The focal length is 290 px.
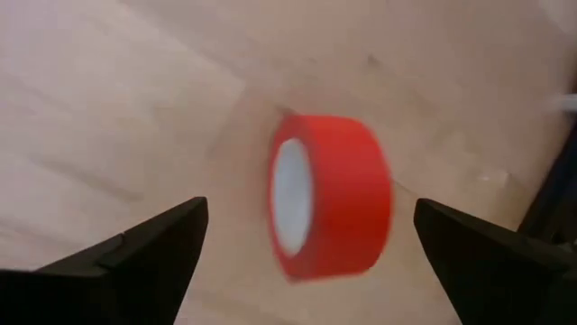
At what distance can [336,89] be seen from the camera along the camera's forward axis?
0.147 metres

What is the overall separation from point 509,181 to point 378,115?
0.117 metres

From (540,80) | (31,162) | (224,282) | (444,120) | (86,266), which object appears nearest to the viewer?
(86,266)

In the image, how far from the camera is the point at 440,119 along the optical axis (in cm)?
17.1

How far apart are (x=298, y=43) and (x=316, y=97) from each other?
26 mm

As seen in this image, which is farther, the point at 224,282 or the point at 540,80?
the point at 540,80

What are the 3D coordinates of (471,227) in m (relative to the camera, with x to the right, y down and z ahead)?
(0.051, 0.018, 0.080)

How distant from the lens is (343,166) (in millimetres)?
88

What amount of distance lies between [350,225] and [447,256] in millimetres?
32

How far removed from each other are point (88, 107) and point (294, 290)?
0.426 ft

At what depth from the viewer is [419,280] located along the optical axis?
18.6 centimetres

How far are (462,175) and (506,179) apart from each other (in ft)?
0.134

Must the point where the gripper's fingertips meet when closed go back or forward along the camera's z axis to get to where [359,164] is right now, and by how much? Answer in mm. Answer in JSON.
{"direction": "back", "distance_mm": 20}

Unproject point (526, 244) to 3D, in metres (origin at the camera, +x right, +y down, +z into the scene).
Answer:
(0.059, 0.020, 0.071)

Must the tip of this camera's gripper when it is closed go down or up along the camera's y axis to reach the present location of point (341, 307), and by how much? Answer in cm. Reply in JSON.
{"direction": "down", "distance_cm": 6.6}

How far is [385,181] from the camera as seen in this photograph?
0.088 meters

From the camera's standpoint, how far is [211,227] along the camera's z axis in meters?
0.138

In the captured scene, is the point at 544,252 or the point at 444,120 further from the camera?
the point at 444,120

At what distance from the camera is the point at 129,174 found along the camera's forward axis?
0.405 feet

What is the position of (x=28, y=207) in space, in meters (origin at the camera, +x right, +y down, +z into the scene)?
(-0.102, 0.017, 0.114)

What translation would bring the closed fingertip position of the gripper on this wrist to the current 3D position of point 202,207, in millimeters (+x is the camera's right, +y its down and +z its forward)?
(-40, -3, -7)

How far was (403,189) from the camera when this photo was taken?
0.170 meters

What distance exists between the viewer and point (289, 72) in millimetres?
138

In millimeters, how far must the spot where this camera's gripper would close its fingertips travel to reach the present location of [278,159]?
36

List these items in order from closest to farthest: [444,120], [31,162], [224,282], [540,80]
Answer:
[31,162], [224,282], [444,120], [540,80]

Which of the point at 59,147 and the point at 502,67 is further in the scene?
the point at 502,67

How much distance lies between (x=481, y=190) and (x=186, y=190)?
0.602 ft
